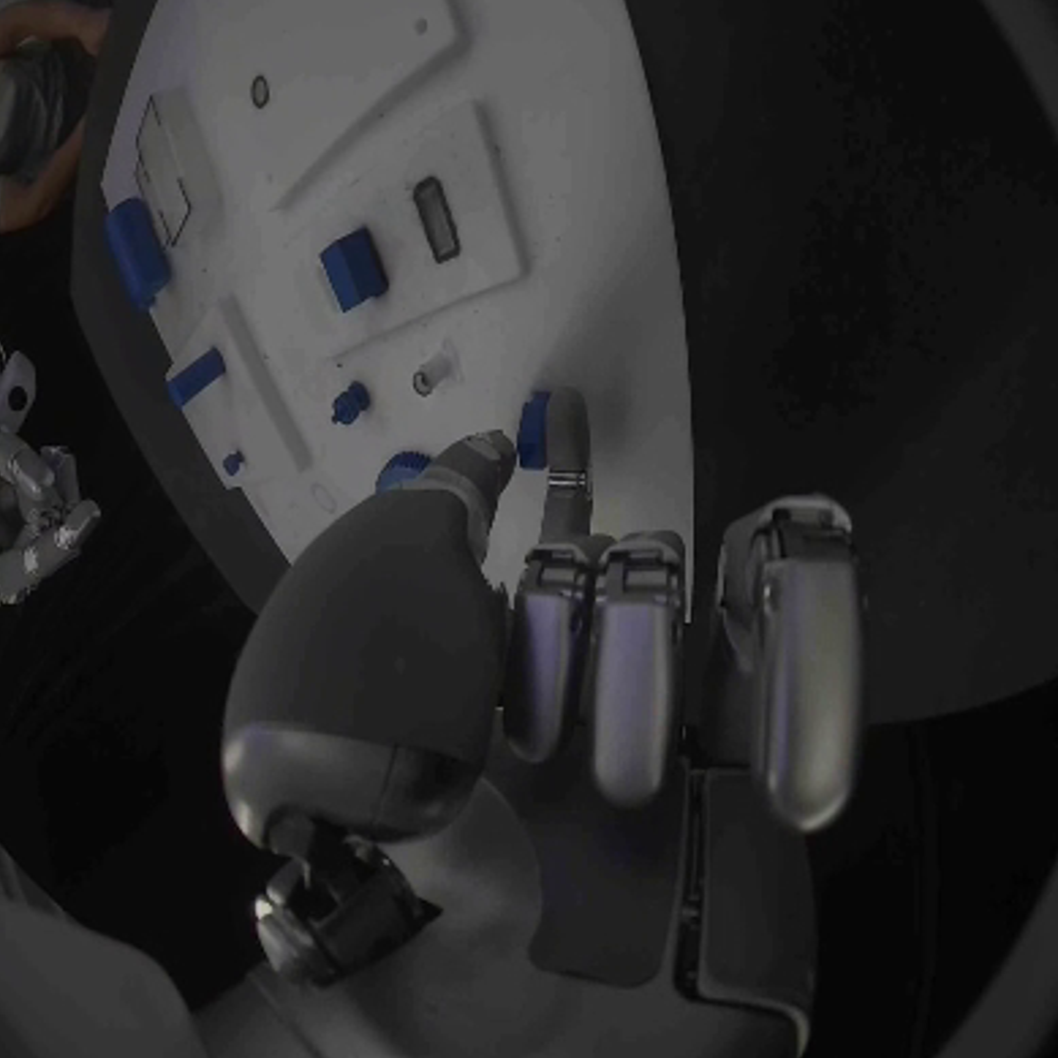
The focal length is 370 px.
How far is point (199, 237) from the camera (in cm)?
16.6
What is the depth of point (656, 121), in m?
0.09
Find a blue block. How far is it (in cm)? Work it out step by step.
Location: (352, 265)
Edge pixels: (342, 240), (367, 297)
Size in pixels = sqrt((367 - 342)**2 + (297 - 240)**2) = 62 px
Actual size ~ 2.0 cm
Distance from the camera = focal length * actual size / size in pixels = 370 * 2.0 / 62 = 11.9 cm
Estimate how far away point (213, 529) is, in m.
0.45
